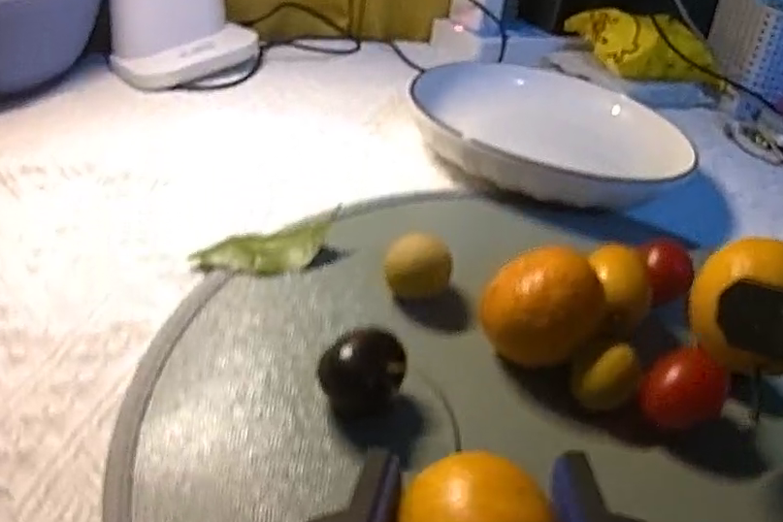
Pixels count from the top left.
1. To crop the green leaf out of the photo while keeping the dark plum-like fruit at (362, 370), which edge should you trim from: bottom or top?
top
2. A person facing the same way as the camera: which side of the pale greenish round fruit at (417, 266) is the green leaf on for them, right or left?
left
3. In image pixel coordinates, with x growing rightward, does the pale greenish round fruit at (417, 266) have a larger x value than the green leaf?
yes
